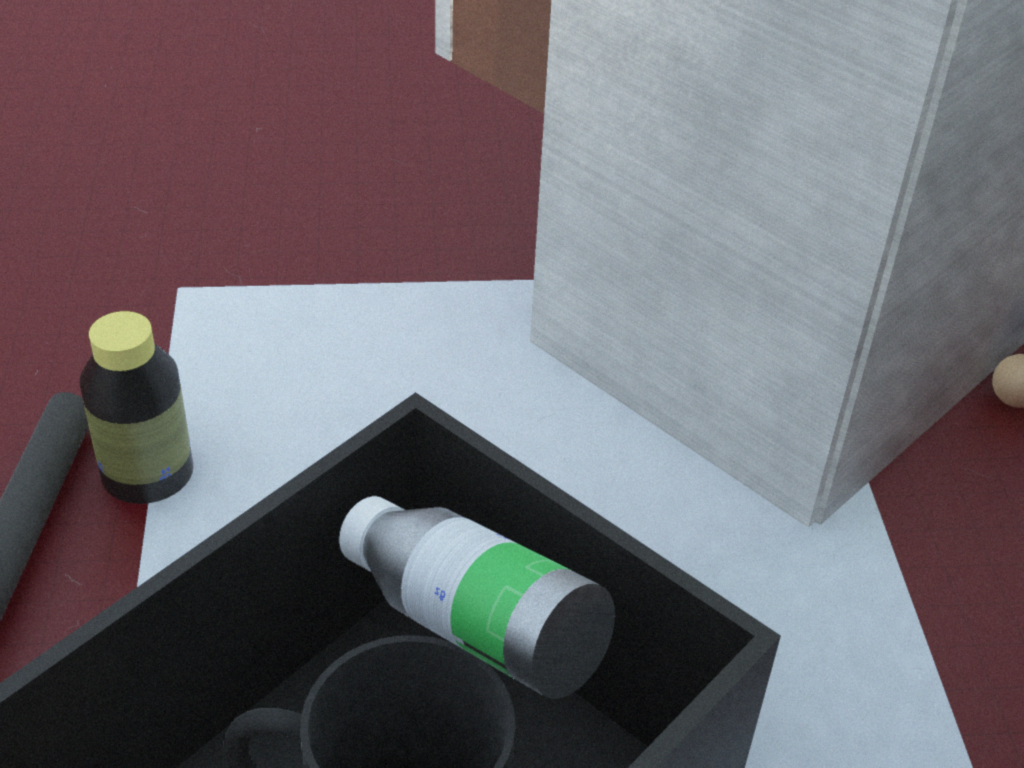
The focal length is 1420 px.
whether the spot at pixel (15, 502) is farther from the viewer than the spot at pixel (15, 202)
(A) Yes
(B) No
(B) No
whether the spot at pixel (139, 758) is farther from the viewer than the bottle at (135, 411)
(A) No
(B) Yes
(A) No
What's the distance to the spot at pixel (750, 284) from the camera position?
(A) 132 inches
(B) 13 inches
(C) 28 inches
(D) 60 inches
(C) 28 inches
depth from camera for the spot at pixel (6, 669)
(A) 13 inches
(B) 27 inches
(B) 27 inches
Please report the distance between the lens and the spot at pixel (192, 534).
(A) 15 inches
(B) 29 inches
(B) 29 inches
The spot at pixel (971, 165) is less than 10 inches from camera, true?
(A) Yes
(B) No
(B) No
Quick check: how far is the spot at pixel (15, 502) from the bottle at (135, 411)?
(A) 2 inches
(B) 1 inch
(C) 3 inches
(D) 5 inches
(C) 3 inches
